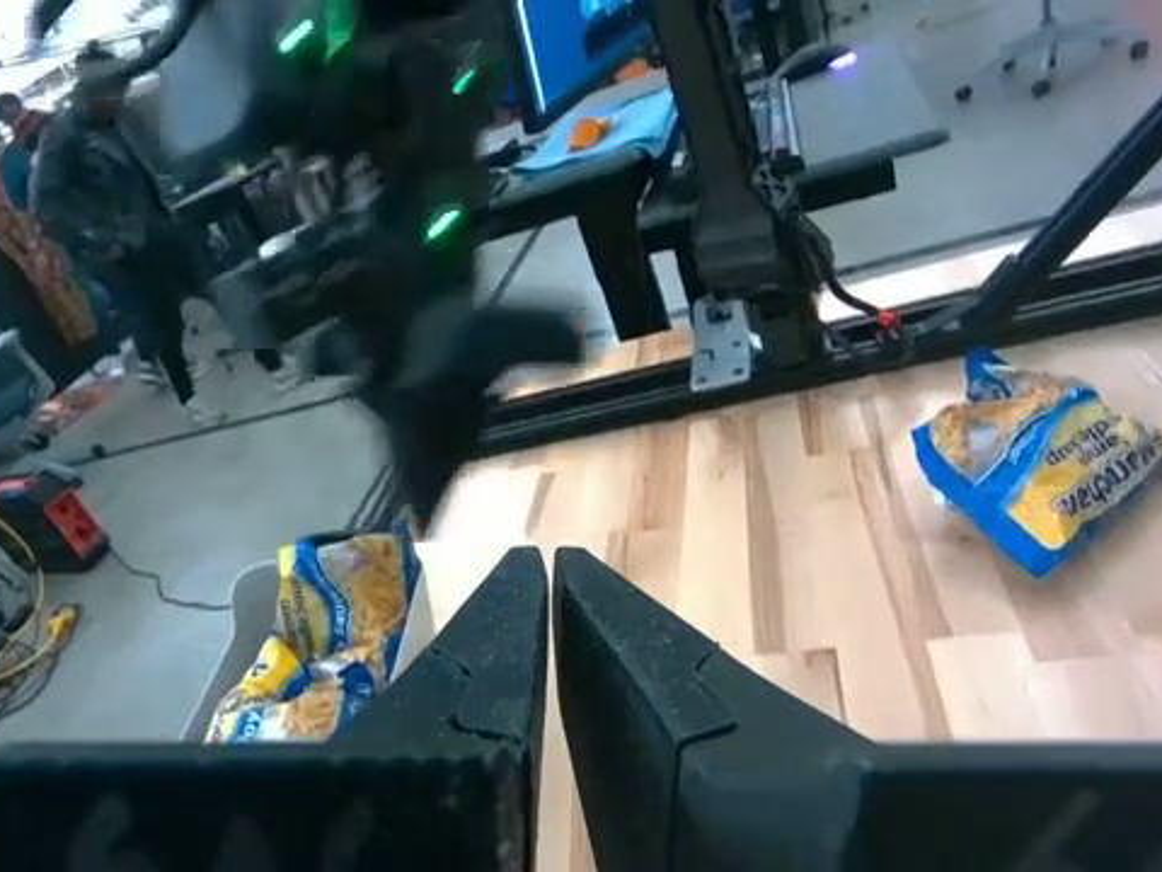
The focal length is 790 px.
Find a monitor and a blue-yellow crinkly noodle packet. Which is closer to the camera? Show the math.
Monitor: pixel (574, 37), depth ≈ 92.5 cm
Blue-yellow crinkly noodle packet: pixel (1037, 459), depth ≈ 40.6 cm
Depths: 40.6 < 92.5
Closer to the camera: blue-yellow crinkly noodle packet
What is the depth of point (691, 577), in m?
0.512
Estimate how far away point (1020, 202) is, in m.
2.701
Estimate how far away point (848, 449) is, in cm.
55.8
